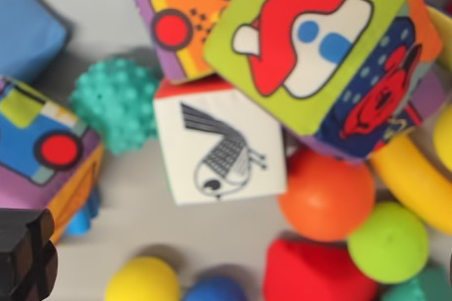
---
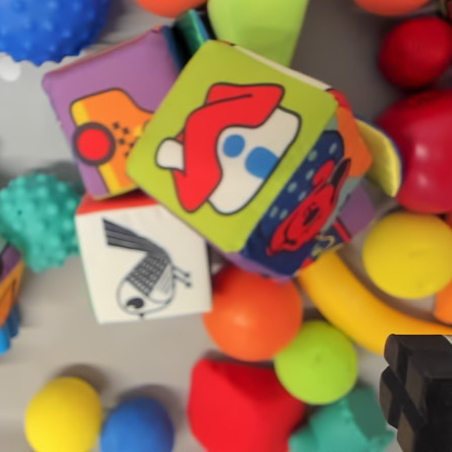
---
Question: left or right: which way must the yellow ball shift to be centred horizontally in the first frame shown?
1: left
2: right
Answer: 2

